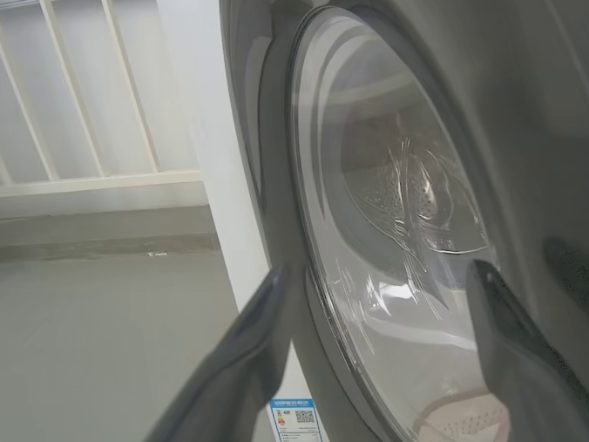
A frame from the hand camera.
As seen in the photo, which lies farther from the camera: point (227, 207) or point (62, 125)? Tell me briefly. Between point (227, 207) and point (62, 125), the greater distance from the camera belongs to point (62, 125).
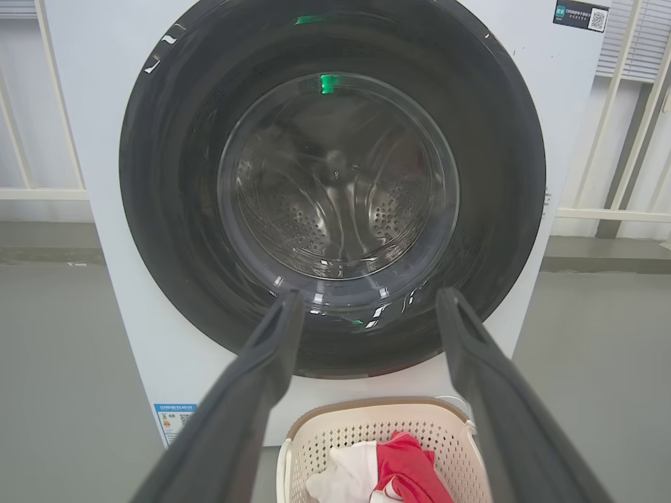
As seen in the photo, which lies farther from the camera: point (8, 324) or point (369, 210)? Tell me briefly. Between point (8, 324) and point (369, 210), the greater distance from the camera belongs to point (8, 324).
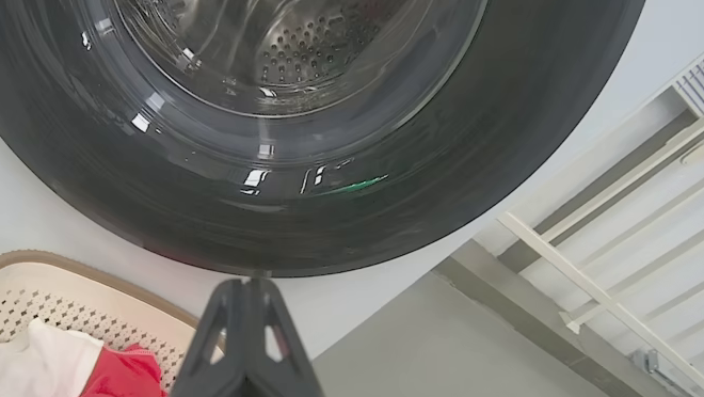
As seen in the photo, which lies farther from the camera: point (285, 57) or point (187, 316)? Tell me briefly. Between point (285, 57) and point (187, 316), the greater distance from the camera belongs to point (187, 316).
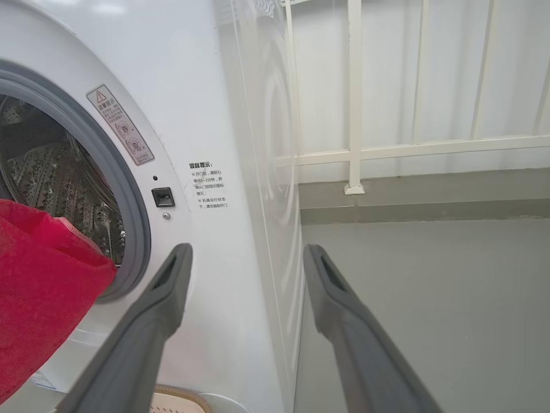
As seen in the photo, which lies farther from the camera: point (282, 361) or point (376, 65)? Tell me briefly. Between point (282, 361) and point (376, 65), the greater distance from the camera belongs to point (376, 65).
